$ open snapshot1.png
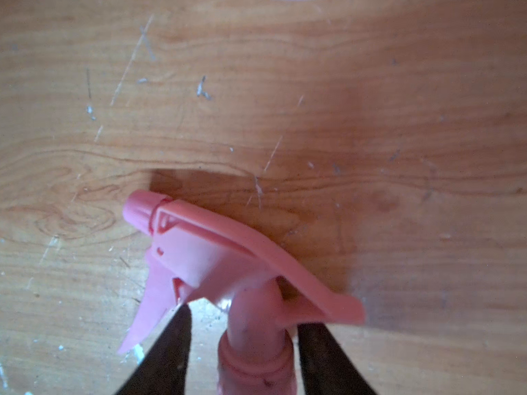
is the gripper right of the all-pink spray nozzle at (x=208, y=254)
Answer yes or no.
Yes
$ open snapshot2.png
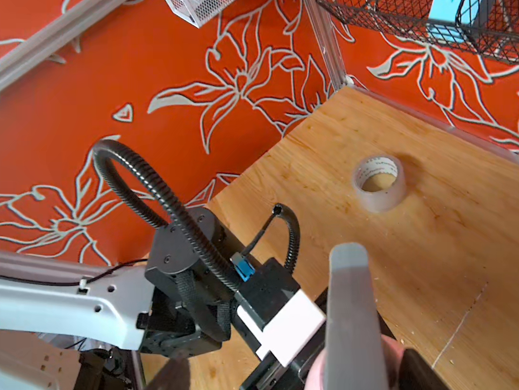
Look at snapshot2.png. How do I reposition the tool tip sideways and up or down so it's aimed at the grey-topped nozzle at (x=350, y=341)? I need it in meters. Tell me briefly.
0.015 meters right and 0.011 meters up to line up with the grey-topped nozzle at (x=350, y=341).
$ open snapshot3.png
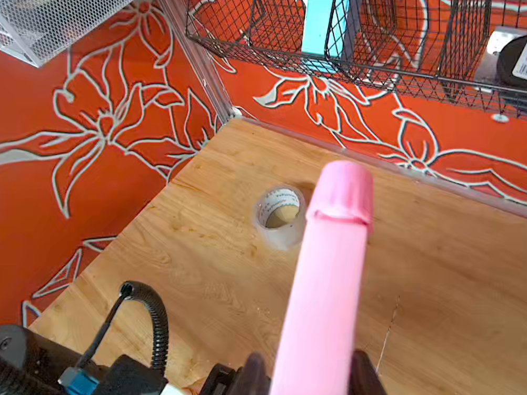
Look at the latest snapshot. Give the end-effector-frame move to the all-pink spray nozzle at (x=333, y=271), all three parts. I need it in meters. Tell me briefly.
Head 0.005 meters right, 0.031 meters up and 0.002 meters forward.
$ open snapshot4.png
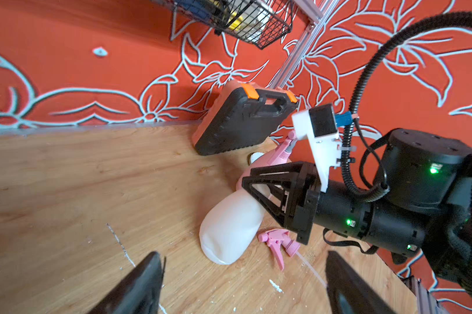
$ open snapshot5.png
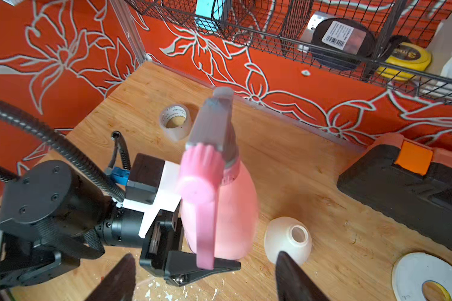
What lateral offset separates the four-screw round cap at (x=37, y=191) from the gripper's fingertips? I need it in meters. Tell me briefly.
0.149 meters left to line up with the four-screw round cap at (x=37, y=191).
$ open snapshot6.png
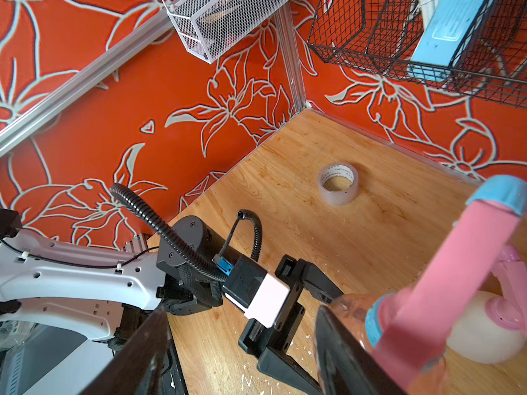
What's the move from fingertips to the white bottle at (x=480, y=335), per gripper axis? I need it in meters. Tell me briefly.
Approximately 0.293 meters right, 0.181 meters down and 0.111 meters forward.
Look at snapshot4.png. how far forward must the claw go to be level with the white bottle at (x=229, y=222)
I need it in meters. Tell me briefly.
Looks like 0.153 meters.
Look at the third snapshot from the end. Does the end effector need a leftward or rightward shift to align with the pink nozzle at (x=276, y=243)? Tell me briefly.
Confirmed: right.
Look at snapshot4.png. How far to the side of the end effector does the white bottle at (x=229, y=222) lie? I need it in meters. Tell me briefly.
0.024 meters left, roughly.
